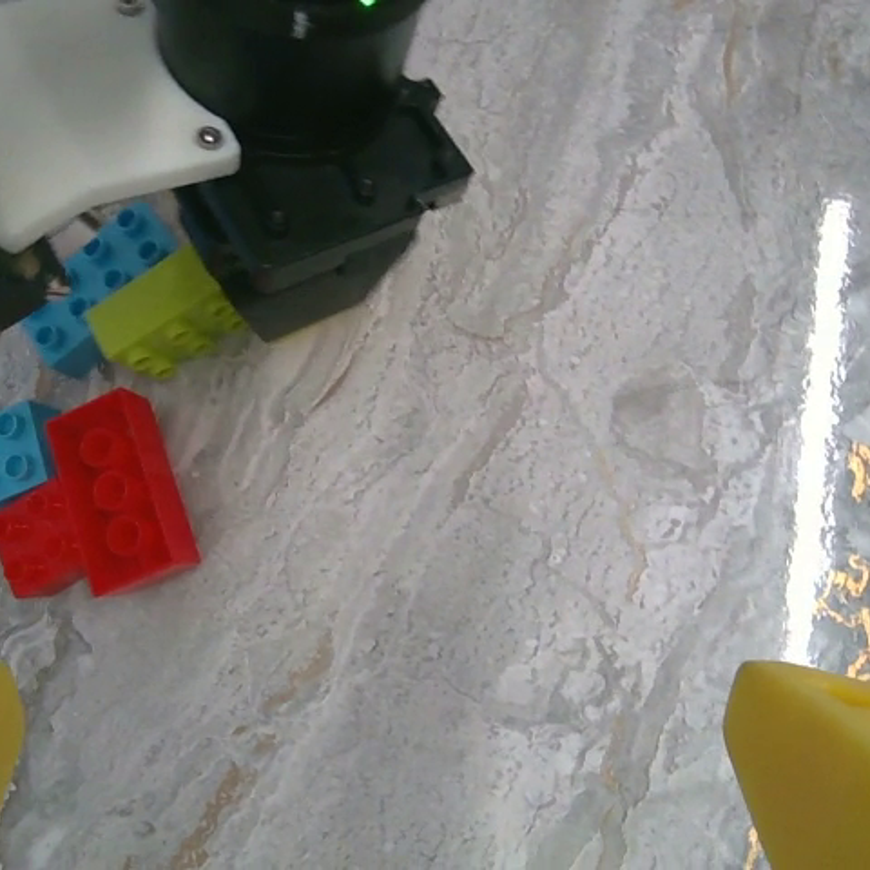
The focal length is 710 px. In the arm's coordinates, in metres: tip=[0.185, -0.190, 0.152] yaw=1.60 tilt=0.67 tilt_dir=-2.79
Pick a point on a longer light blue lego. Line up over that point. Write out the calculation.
Longer light blue lego: at (136, 240)
Spot straight below the gripper: (480, 625)
Offset right in the picture ≈ -0.116 m
Offset up in the picture ≈ 0.135 m
Picture right, in the arm's axes = (cos(yaw), sin(yaw)) = (cos(1.60), sin(1.60)) = (-0.029, 1.000)
Picture up, in the arm's axes = (-sin(yaw), cos(yaw)) = (-1.000, -0.029)
Move = offset right × picture right + offset up × picture up = -0.116 × (-0.029, 1.000) + 0.135 × (-1.000, -0.029) = (-0.132, -0.120) m
Target = tip + move = (0.185, -0.190) + (-0.132, -0.120) = (0.053, -0.310) m
Distance to move = √((-0.132)² + (-0.120)²) = 0.178 m
Lined up already (within 0.02 m)? 0.178 ≥ 0.02, so no
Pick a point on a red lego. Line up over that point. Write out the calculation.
Red lego: at (127, 515)
Spot straight below the gripper: (480, 625)
Offset right in the picture ≈ -0.112 m
Offset up in the picture ≈ 0.036 m
Picture right, in the arm's axes = (cos(yaw), sin(yaw)) = (cos(1.60), sin(1.60)) = (-0.029, 1.000)
Picture up, in the arm's axes = (-sin(yaw), cos(yaw)) = (-1.000, -0.029)
Move = offset right × picture right + offset up × picture up = -0.112 × (-0.029, 1.000) + 0.036 × (-1.000, -0.029) = (-0.033, -0.113) m
Target = tip + move = (0.185, -0.190) + (-0.033, -0.113) = (0.152, -0.303) m
Distance to move = √((-0.033)² + (-0.113)²) = 0.118 m
Lined up already (within 0.02 m)? 0.118 ≥ 0.02, so no
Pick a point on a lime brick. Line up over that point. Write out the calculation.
Lime brick: at (167, 318)
Spot straight below the gripper: (480, 625)
Offset right in the picture ≈ -0.095 m
Offset up in the picture ≈ 0.100 m
Picture right, in the arm's axes = (cos(yaw), sin(yaw)) = (cos(1.60), sin(1.60)) = (-0.029, 1.000)
Picture up, in the arm's axes = (-sin(yaw), cos(yaw)) = (-1.000, -0.029)
Move = offset right × picture right + offset up × picture up = -0.095 × (-0.029, 1.000) + 0.100 × (-1.000, -0.029) = (-0.097, -0.098) m
Target = tip + move = (0.185, -0.190) + (-0.097, -0.098) = (0.088, -0.288) m
Distance to move = √((-0.097)² + (-0.098)²) = 0.138 m
Lined up already (within 0.02 m)? 0.138 ≥ 0.02, so no
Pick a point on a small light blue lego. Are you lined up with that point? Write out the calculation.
Small light blue lego: at (2, 448)
Spot straight below the gripper: (480, 625)
Offset right in the picture ≈ -0.165 m
Offset up in the picture ≈ 0.061 m
Picture right, in the arm's axes = (cos(yaw), sin(yaw)) = (cos(1.60), sin(1.60)) = (-0.029, 1.000)
Picture up, in the arm's axes = (-sin(yaw), cos(yaw)) = (-1.000, -0.029)
Move = offset right × picture right + offset up × picture up = -0.165 × (-0.029, 1.000) + 0.061 × (-1.000, -0.029) = (-0.056, -0.167) m
Target = tip + move = (0.185, -0.190) + (-0.056, -0.167) = (0.129, -0.357) m
Distance to move = √((-0.056)² + (-0.167)²) = 0.176 m
Lined up (within 0.02 m)? 0.176 ≥ 0.02, so no
